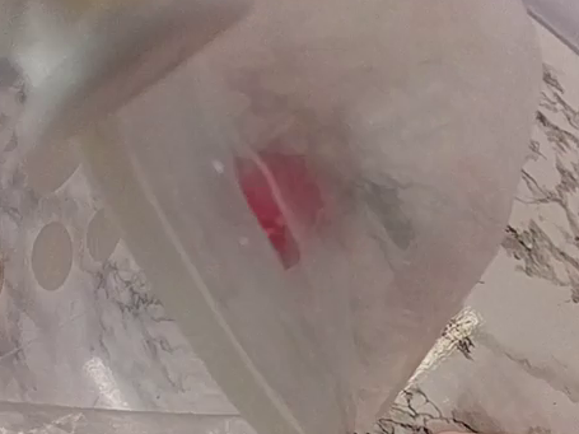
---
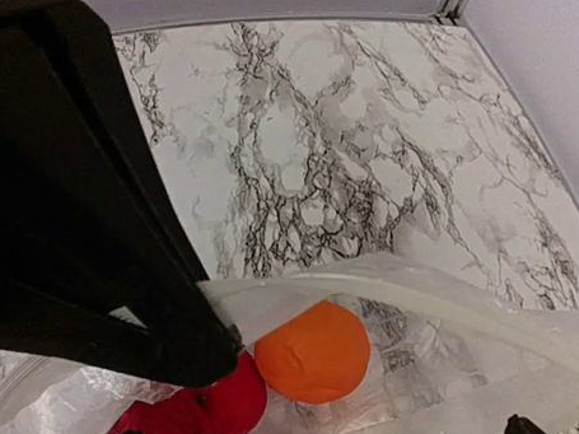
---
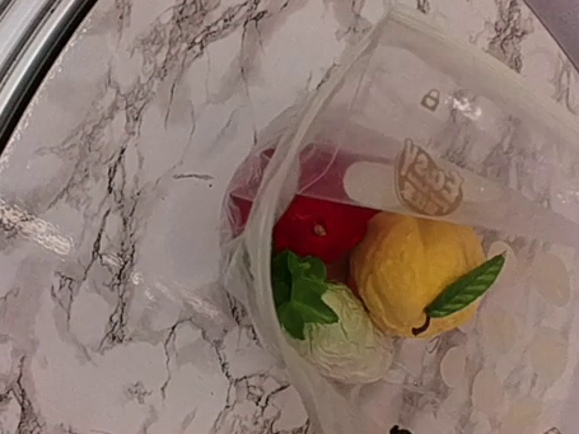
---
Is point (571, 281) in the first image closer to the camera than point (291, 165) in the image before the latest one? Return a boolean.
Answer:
true
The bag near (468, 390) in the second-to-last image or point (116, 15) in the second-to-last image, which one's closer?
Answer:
the bag near (468, 390) in the second-to-last image
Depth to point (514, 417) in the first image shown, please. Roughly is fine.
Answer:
approx. 10 inches
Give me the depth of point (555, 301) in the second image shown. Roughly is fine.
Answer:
approx. 16 inches
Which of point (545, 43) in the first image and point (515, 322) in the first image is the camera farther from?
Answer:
point (545, 43) in the first image
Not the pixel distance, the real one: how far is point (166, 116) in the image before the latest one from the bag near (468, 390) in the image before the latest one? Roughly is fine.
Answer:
approx. 16 inches
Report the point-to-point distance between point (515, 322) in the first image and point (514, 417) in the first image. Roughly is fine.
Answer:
approx. 3 inches
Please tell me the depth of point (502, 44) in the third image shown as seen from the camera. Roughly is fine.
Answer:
approx. 17 inches
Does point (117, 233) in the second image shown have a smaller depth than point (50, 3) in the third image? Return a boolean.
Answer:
true
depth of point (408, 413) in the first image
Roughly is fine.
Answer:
approx. 11 inches
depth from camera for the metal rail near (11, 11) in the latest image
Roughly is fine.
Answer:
approx. 9 inches
